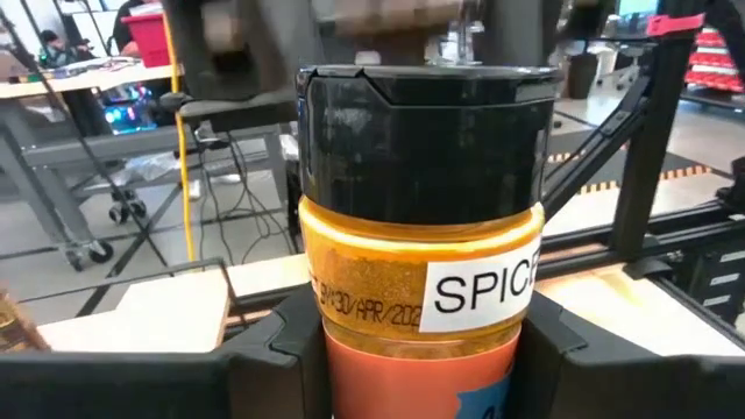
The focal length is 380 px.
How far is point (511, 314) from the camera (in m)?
0.064
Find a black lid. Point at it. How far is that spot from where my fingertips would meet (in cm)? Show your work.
Where the fingertips would meet: at (410, 279), depth ≈ 11.0 cm
Black lid: at (423, 135), depth ≈ 5.3 cm
Ahead = object depth − fingertip depth = 5.3 − 11.0 = -5.7 cm
Right of the fingertips ≈ -0.3 cm
Down from the fingertips ≈ -3.0 cm
Total distance = √(ahead² + right² + down²) = √((-5.7)² + (-0.3)² + (-3.0)²) = 6.4 cm
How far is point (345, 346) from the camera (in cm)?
6.6
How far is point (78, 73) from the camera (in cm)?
177.6
